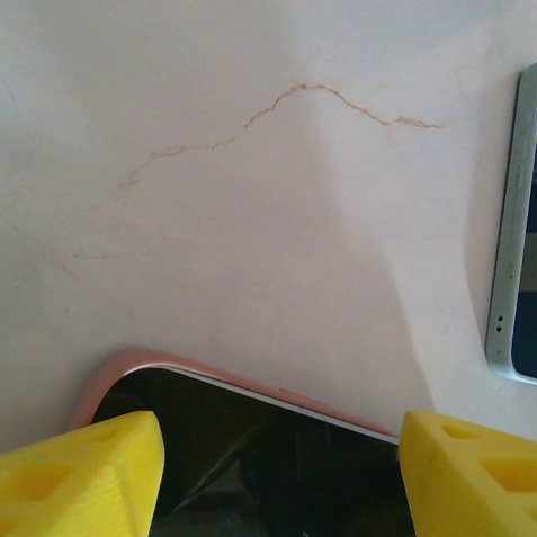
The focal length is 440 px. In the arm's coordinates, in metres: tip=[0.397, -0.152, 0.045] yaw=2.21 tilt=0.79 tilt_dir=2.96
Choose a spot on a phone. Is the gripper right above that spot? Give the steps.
Phone: pixel (536, 332)
Going straight down, the gripper lands at: (231, 414)
Gap right in the image ≈ 0.151 m
Gap up in the image ≈ 0.011 m
Image right, in the arm's axes = (cos(yaw), sin(yaw)) = (cos(2.21), sin(2.21)) = (-0.597, 0.803)
Image up, in the arm's axes = (-sin(yaw), cos(yaw)) = (-0.803, -0.597)
Move = gap right × image right + gap up × image up = 0.151 × (-0.597, 0.803) + 0.011 × (-0.803, -0.597) = (-0.099, 0.115) m
Goal = tip + move = (0.397, -0.152) + (-0.099, 0.115) = (0.298, -0.037) m
Distance to move = √((-0.099)² + 0.115²) = 0.152 m
Lined up (within 0.02 m)? 0.152 ≥ 0.02, so no
